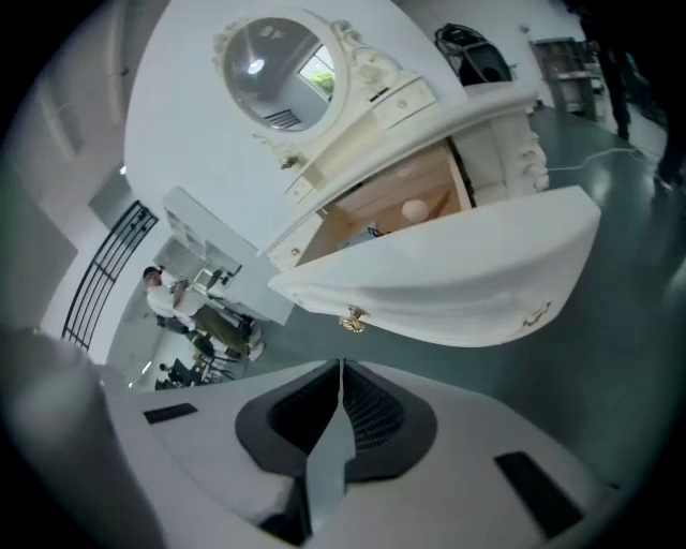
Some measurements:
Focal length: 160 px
[INFO] farther from lens, point <399, 193> or point <263, 136>: point <263, 136>
[INFO] farther from lens, point <223, 147> or point <301, 341>: point <301, 341>
[INFO] farther from lens, point <333, 217> or point <244, 242>: point <244, 242>
[INFO] point <236, 260> camera depth: 154.3 centimeters
[INFO] range point <301, 341> to point <244, 242>: 123.3 centimeters
